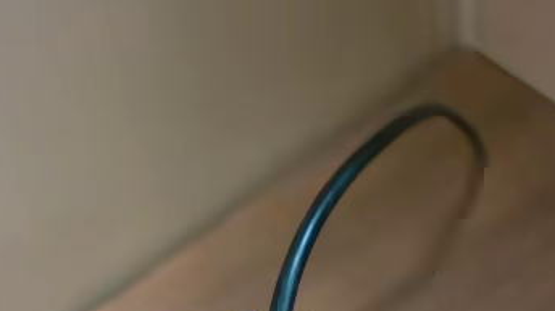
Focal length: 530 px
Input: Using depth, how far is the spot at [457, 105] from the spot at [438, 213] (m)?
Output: 0.148 m
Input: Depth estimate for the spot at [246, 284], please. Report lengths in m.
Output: 0.592 m
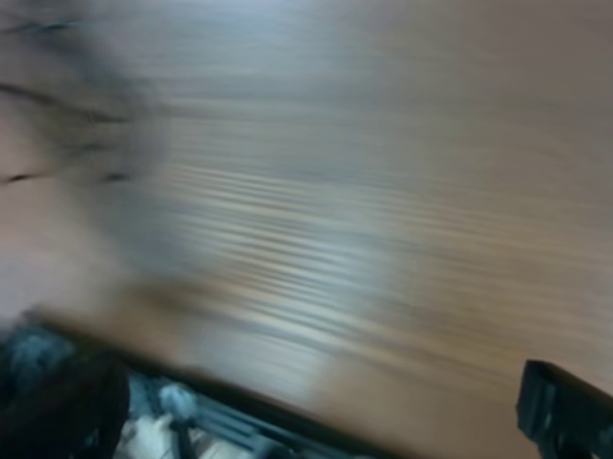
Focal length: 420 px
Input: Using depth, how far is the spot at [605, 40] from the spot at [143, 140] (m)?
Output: 0.279 m
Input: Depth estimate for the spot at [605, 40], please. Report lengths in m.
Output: 0.157 m
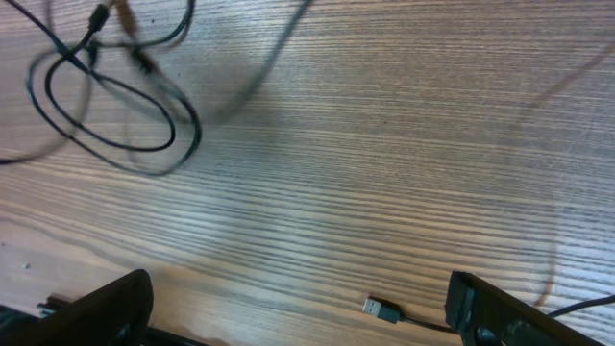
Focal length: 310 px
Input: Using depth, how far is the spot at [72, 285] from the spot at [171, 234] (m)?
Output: 0.231 m
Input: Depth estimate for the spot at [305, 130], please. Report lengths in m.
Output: 0.235 m
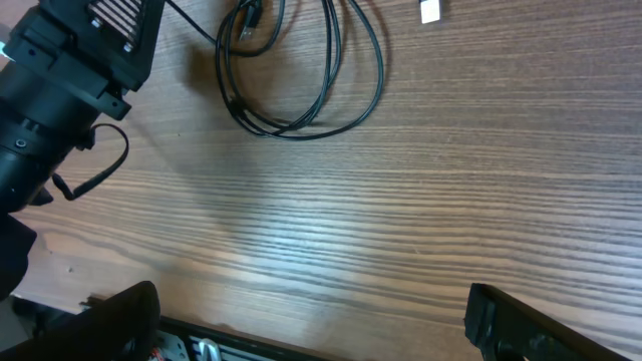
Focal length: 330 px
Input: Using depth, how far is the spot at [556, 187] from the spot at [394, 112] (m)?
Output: 0.121 m
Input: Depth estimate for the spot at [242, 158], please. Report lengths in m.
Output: 0.316 m
